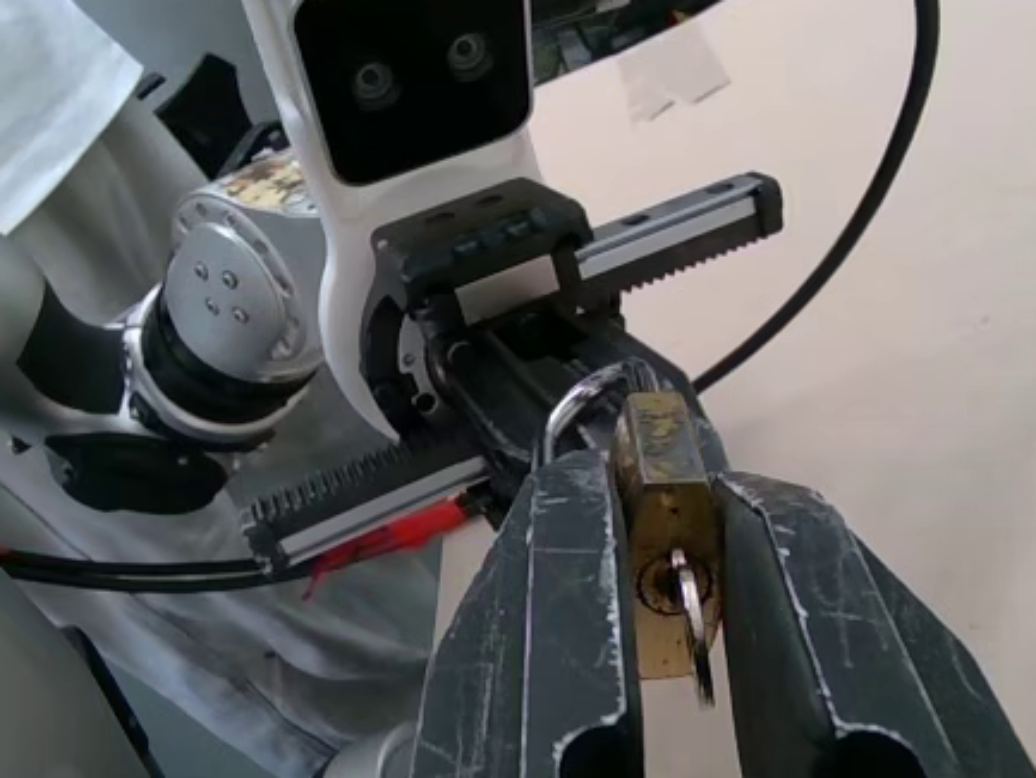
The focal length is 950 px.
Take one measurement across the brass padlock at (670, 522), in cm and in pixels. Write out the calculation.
Physical size ≈ 3.1 cm
Edges: (653, 393), (690, 673)
Size in pixels = √((690 − 653)² + (673 − 393)²) = 282 px
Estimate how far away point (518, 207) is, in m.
0.175
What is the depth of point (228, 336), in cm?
28.5
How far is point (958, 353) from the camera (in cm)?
32.0
